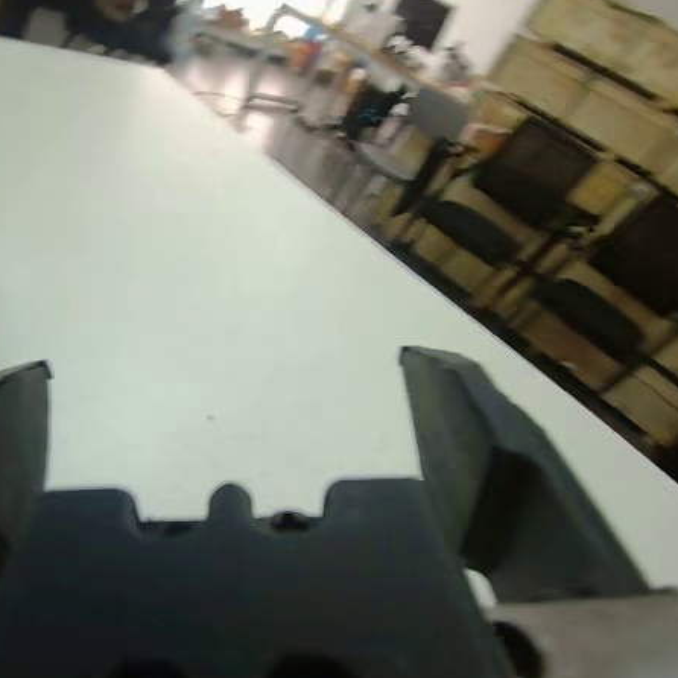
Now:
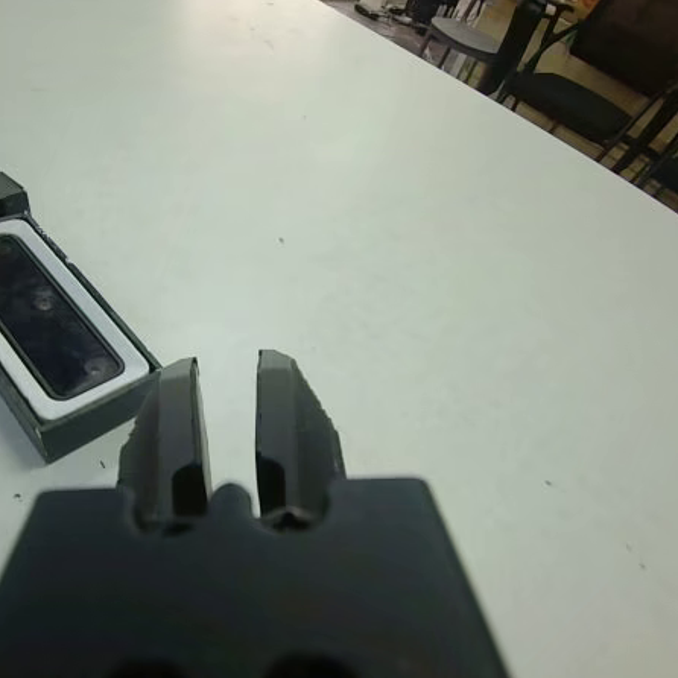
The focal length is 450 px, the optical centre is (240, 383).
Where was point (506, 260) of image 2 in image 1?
[400, 433]
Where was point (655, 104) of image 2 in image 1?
[540, 235]
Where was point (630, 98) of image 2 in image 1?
[519, 227]
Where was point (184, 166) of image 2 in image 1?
[120, 329]
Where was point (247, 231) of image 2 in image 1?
[173, 405]
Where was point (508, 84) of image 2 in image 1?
[420, 208]
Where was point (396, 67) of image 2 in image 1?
[320, 224]
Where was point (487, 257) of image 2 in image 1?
[384, 431]
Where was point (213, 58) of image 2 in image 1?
[158, 207]
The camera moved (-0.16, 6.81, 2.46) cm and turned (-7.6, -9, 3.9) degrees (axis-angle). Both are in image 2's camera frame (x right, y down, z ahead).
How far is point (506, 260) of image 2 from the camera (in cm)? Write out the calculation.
In image 1: (400, 433)
Lens distortion: small
Corrected for the turn = (400, 433) rotated by (7.6, 9, -3.9) degrees = (485, 360)
Parallax in y = 360 − 260 = 100 px
Pixels from centre = 360 − 383 = -23 px
Depth = (focal length × move down − pixels from centre × move ahead) ÷ parallax = (450 × 6.81 − (-23) × 2.46) ÷ 100 = (3064.5 − (-56.58)) ÷ 100 = 3121.08 ÷ 100 = 31.2 cm
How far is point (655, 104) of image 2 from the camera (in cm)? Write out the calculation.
In image 1: (540, 235)
Lens distortion: too large to triangulate
Estimated depth ≈ 195.0 cm
